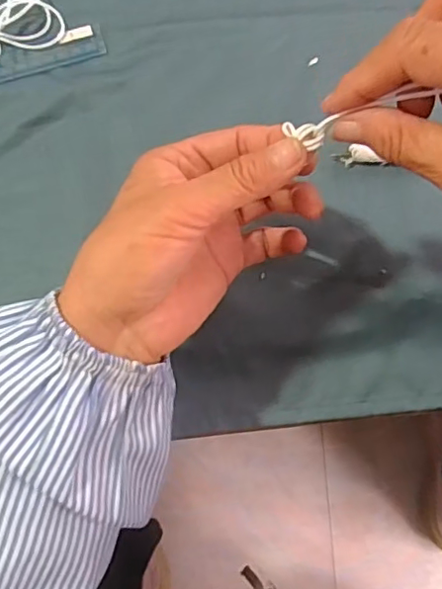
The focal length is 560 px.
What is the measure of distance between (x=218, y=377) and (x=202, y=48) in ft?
0.744

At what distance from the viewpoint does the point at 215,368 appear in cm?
34.5

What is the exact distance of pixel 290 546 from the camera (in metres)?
0.781

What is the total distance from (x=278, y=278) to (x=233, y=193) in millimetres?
111

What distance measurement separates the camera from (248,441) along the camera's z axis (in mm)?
814

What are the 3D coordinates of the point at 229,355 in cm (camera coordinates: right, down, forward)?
(0.6, 3.8, 34.6)

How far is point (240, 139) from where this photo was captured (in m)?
0.273

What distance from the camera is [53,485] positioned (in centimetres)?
24.3

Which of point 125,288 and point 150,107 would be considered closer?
point 125,288

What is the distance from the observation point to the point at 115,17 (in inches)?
15.89

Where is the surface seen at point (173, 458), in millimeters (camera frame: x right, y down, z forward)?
(-68, 236, 814)

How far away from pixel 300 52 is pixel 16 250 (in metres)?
0.230

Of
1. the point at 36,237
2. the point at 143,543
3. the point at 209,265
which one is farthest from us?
the point at 143,543

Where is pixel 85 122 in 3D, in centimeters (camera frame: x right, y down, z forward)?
(-9.1, -11.6, 38.0)

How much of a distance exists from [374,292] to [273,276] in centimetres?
6.3

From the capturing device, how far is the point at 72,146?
37.5cm

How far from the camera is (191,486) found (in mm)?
809

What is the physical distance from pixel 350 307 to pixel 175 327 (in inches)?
5.05

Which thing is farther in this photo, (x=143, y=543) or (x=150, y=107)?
(x=143, y=543)

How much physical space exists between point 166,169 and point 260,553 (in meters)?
0.672

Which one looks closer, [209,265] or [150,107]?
[209,265]

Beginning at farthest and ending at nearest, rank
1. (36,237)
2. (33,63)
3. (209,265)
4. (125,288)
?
(33,63)
(36,237)
(209,265)
(125,288)

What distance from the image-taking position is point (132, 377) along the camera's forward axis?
0.823ft
